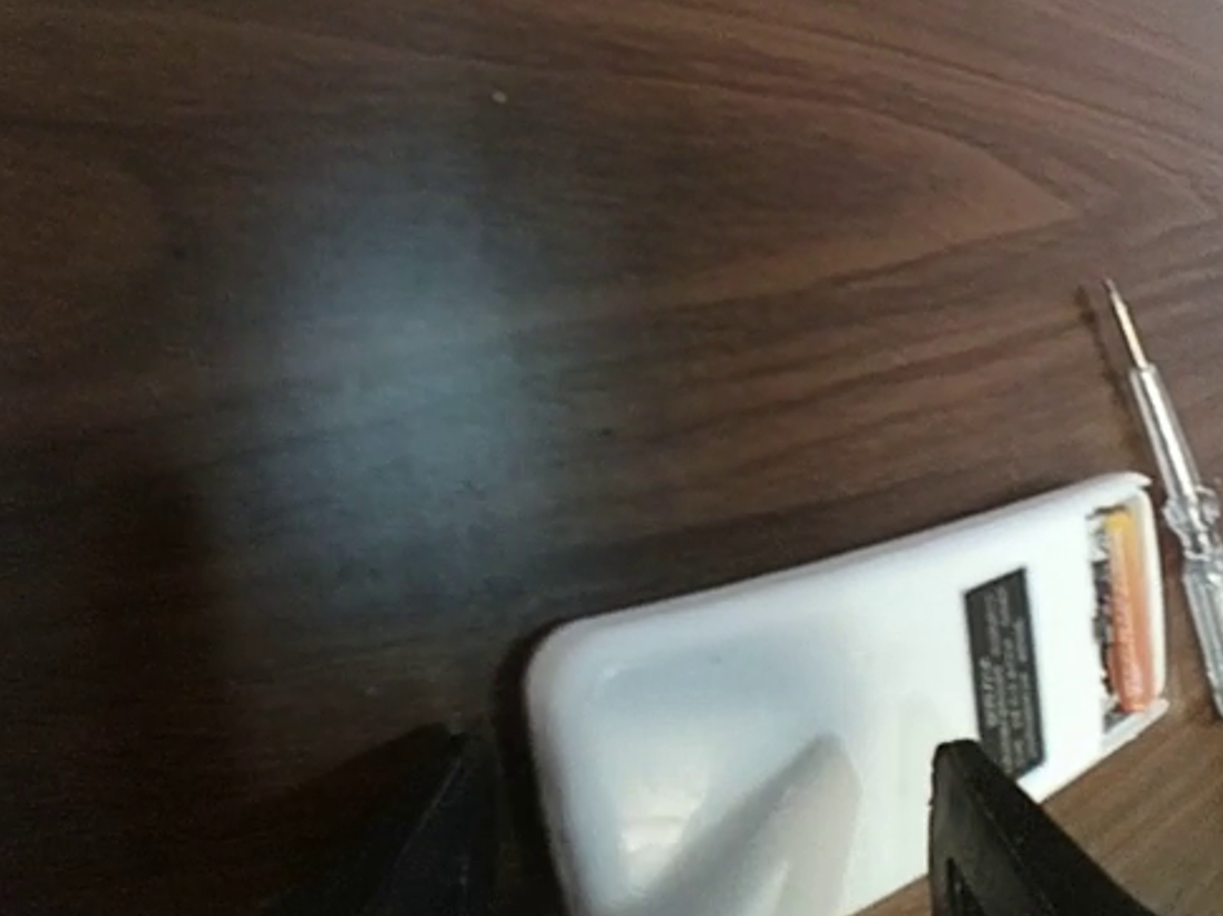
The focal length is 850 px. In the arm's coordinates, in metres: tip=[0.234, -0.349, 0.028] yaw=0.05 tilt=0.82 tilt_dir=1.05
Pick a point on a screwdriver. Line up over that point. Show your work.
Screwdriver: pixel (1216, 595)
Going straight down, the gripper lands at: (699, 776)
Gap right in the picture ≈ 0.156 m
Gap up in the picture ≈ 0.011 m
Picture right, in the arm's axes = (cos(yaw), sin(yaw)) = (cos(0.05), sin(0.05)) = (0.999, 0.050)
Picture up, in the arm's axes = (-sin(yaw), cos(yaw)) = (-0.050, 0.999)
Move = gap right × picture right + gap up × picture up = 0.156 × (0.999, 0.050) + 0.011 × (-0.050, 0.999) = (0.155, 0.019) m
New position = tip + move = (0.234, -0.349) + (0.155, 0.019) = (0.389, -0.330) m
Length of the move = √(0.155² + 0.019²) = 0.156 m
Lined up already (within 0.02 m)? 0.156 ≥ 0.02, so no
